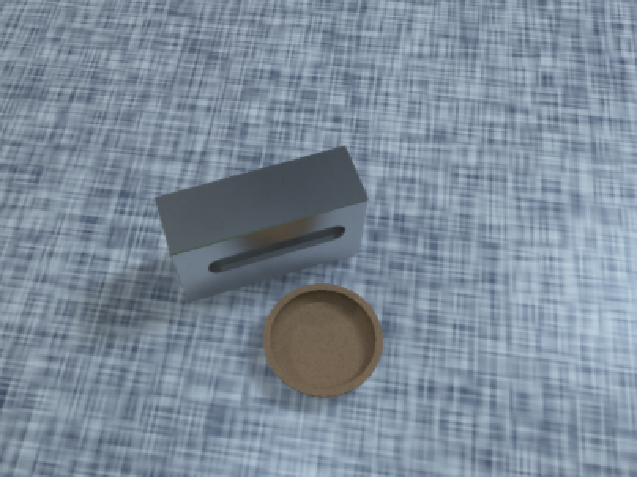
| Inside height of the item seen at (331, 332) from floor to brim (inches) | 0.3 inches |
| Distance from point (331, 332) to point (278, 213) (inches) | 2.5 inches |
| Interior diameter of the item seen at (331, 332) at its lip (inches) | 1.9 inches |
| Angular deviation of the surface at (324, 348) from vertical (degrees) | 90 degrees |
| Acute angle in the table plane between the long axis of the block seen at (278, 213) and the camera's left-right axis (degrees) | 19 degrees |
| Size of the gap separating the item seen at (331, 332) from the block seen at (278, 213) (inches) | 0.5 inches |
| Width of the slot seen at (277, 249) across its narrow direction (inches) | 0.5 inches |
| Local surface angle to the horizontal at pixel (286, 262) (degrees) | 89 degrees |
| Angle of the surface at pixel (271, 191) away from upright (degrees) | 90 degrees |
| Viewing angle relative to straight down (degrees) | 29 degrees |
